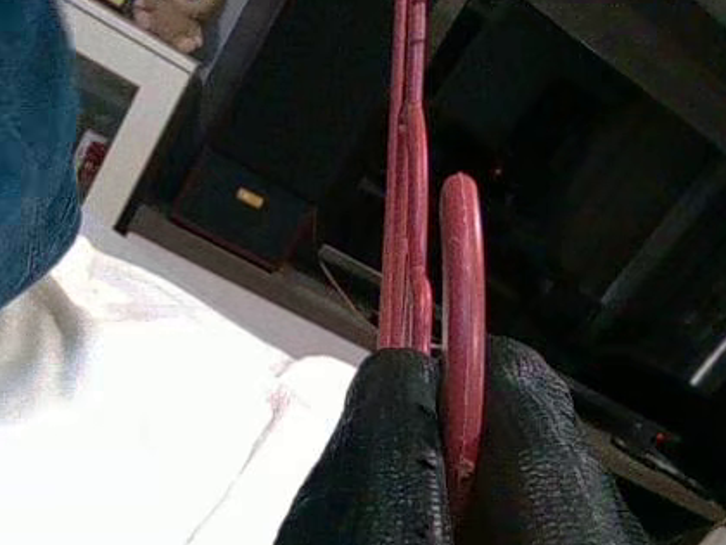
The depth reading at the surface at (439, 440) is 69 millimetres.
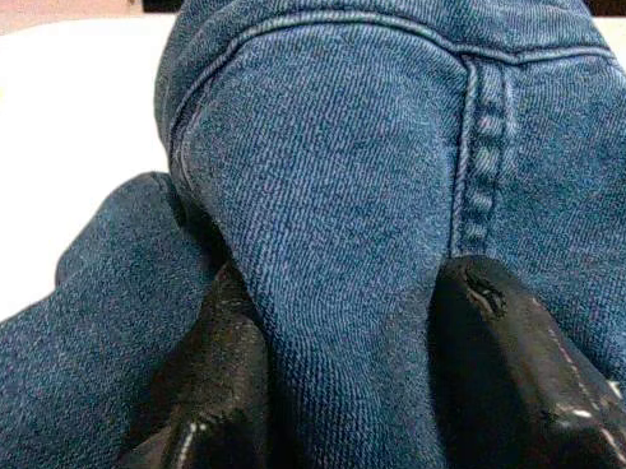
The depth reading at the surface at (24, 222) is 200 millimetres.
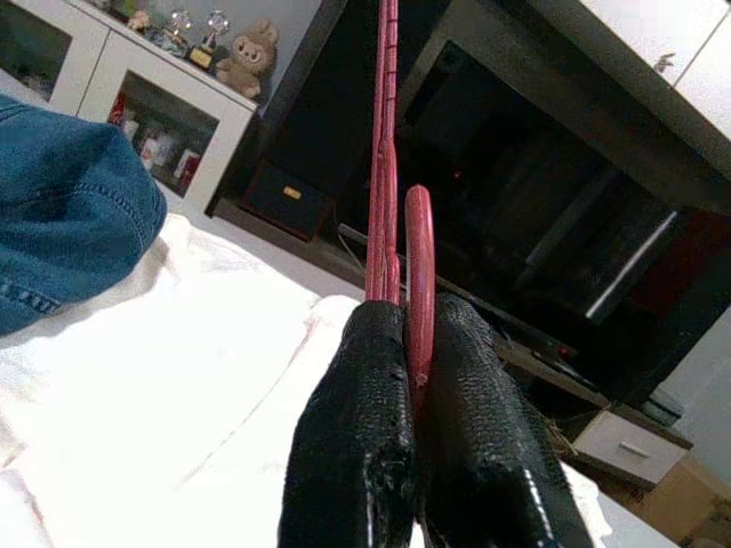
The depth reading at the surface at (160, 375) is 302 millimetres.
